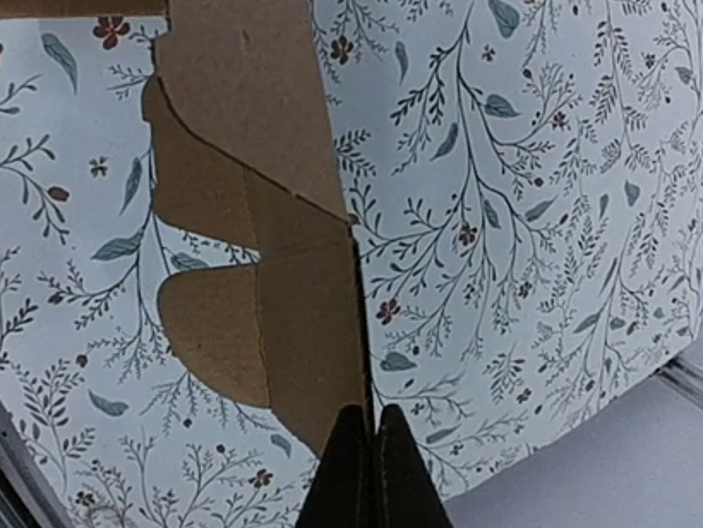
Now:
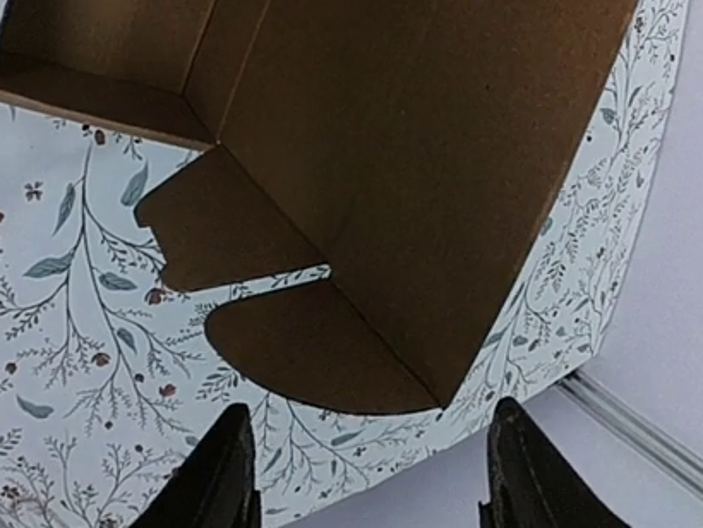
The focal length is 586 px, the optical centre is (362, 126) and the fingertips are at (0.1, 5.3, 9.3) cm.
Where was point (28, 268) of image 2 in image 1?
[96, 250]
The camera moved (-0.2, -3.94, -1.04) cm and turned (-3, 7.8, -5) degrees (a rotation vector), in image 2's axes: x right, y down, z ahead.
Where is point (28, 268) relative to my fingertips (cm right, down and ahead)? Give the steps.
In image 1: (96, 250)
Lens distortion: too large to triangulate
Depth by eye ≈ 27.3 cm
Right of the camera ≈ -18.0 cm
Down from the camera ≈ 7.6 cm
From the fingertips = (right, down, depth) - fingertips = (-18.0, 7.6, 27.3) - (0.1, 5.3, 9.3) = (-18.1, 2.3, 18.0) cm
Is that point where the fingertips would close? no
